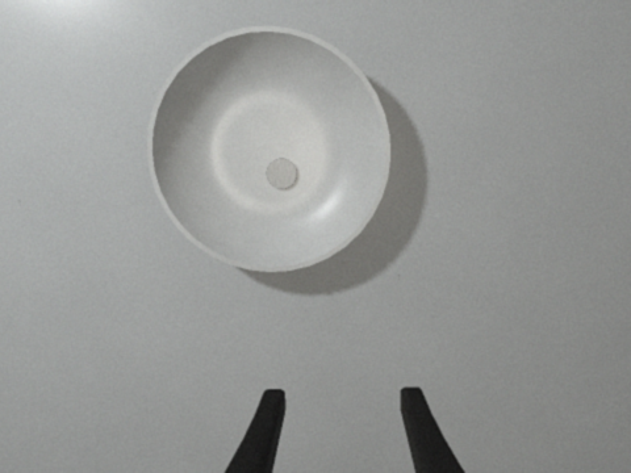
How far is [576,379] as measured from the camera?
32.6cm

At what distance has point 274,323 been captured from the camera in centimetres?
32.7

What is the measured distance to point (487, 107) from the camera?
11.80 inches

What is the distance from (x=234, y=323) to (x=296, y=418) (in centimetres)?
7.9

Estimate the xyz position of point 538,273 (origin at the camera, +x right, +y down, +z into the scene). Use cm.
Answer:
(14.8, 2.5, 31.5)

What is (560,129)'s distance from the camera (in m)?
0.30

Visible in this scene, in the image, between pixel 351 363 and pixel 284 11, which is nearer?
pixel 284 11

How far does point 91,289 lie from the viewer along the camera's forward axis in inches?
12.90

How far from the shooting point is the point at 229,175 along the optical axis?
309mm

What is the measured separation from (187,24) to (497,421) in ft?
1.08

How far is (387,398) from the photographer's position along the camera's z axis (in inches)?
13.10

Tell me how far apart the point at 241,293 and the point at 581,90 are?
0.831 ft

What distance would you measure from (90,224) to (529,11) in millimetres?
305

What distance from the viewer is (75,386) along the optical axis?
339 mm

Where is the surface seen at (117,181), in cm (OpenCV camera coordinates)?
(-12.4, -3.4, 31.6)
